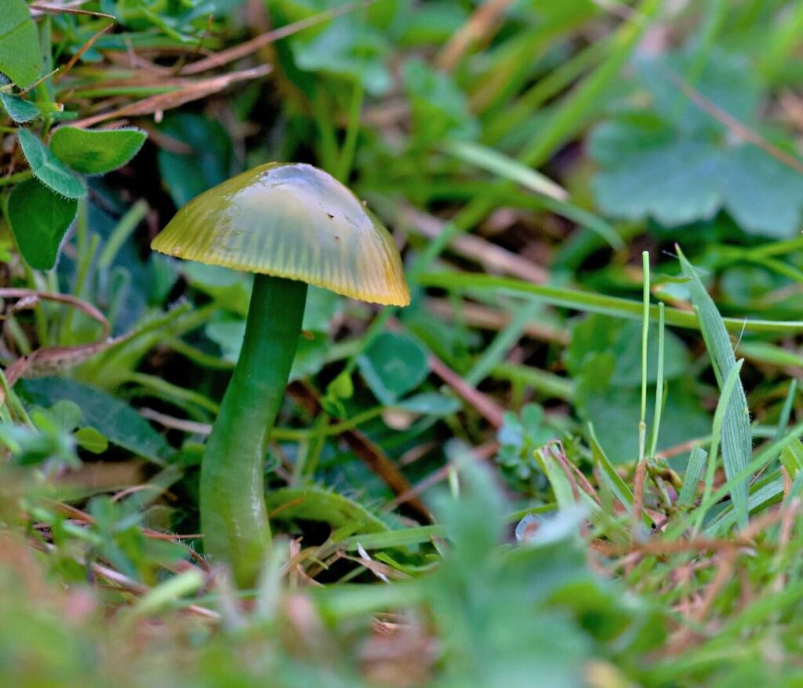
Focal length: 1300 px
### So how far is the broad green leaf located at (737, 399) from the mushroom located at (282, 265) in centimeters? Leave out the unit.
5.3

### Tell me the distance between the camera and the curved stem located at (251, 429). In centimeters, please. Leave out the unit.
14.4

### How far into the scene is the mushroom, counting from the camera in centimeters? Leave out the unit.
12.8

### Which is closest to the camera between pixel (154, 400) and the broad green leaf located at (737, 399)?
broad green leaf located at (737, 399)

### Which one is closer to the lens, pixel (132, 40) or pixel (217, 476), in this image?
pixel (217, 476)

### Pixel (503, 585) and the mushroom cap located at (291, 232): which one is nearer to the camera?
pixel (503, 585)

